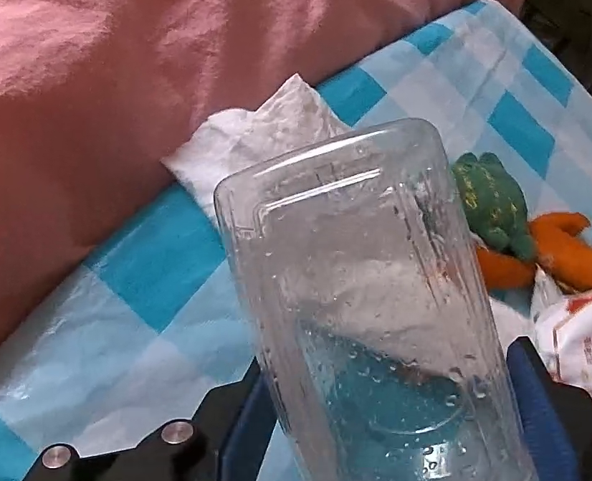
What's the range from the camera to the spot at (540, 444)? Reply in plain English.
Its depth is about 7.5 cm.
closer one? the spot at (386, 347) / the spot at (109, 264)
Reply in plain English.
The spot at (386, 347), I think.
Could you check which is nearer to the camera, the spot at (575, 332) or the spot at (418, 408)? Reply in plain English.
Going with the spot at (418, 408).
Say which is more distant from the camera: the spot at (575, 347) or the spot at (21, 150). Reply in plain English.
The spot at (575, 347), I'd say.
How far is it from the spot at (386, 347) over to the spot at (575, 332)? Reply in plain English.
It comes to 10.2 cm.
